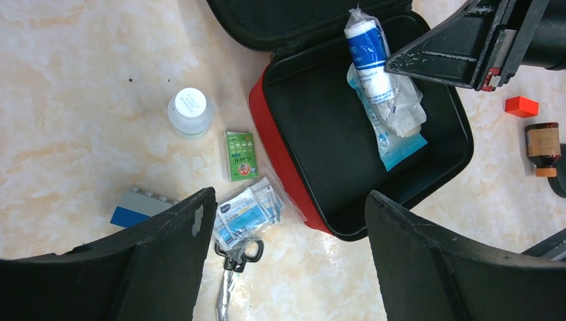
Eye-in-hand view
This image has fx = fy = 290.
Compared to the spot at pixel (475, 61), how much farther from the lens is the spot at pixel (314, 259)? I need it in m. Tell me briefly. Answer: It's 0.156 metres farther away.
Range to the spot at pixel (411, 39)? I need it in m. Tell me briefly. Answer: The depth is 0.401 metres.
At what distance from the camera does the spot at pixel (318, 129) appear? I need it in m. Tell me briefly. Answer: I'd say 0.407 metres.
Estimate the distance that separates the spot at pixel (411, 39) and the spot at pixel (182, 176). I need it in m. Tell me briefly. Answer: Approximately 0.360 metres.
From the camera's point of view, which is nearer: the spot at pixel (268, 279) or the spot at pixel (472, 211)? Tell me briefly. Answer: The spot at pixel (268, 279) is closer.
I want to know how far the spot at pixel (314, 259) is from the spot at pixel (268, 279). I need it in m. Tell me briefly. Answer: Around 0.069 metres, point to point.
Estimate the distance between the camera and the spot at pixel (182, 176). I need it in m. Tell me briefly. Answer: Somewhere near 0.356 metres.
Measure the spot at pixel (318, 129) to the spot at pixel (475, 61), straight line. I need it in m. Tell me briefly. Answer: Estimated: 0.203 metres.
